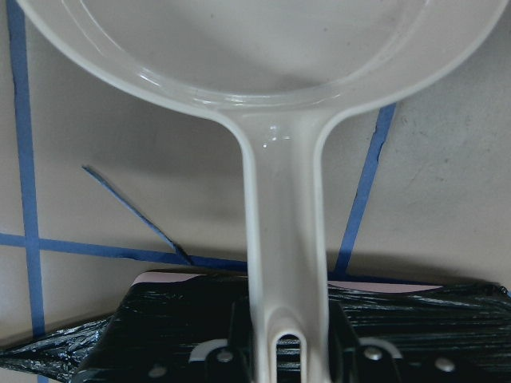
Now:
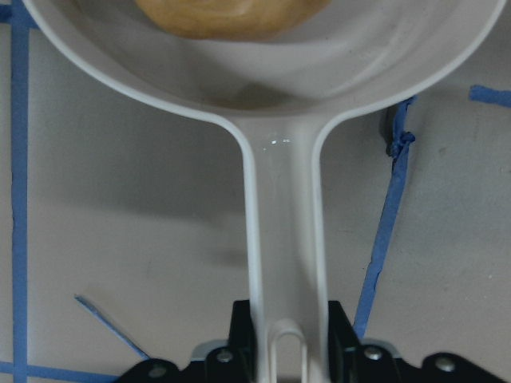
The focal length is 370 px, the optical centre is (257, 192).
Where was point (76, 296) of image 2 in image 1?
[83, 166]
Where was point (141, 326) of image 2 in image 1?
[150, 198]
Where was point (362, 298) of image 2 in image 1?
[366, 168]
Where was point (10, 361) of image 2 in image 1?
[22, 234]
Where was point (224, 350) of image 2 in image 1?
on the gripper
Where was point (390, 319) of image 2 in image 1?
[392, 190]
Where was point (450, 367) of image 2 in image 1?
on the gripper
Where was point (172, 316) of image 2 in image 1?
[179, 187]
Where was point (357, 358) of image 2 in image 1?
on the gripper
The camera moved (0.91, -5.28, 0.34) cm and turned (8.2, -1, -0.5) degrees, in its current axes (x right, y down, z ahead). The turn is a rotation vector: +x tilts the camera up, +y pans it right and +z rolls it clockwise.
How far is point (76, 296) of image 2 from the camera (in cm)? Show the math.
In image 1: (83, 166)
Lens distortion: small
Corrected for the turn = (83, 166) rotated by (-8.2, 1, 0.5) degrees = (91, 218)
Parallax in y = 218 − 296 = -78 px
Pixels from centre = 218 − 192 = 26 px
Depth = (focal length × move down − pixels from centre × move ahead) ÷ parallax = (370 × (-5.28) − 26 × 0.34) ÷ (-78) = (-1953.6 − 8.84) ÷ (-78) = -1962.44 ÷ (-78) = 25.2 cm
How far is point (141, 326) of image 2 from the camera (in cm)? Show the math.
In image 1: (150, 198)
Lens distortion: small
Corrected for the turn = (150, 198) rotated by (-8.2, 1, 0.5) degrees = (155, 250)
Parallax in y = 250 − 326 = -76 px
Pixels from centre = 250 − 192 = 58 px
Depth = (focal length × move down − pixels from centre × move ahead) ÷ parallax = (370 × (-5.28) − 58 × 0.34) ÷ (-76) = (-1953.6 − 19.72) ÷ (-76) = -1973.32 ÷ (-76) = 26.0 cm
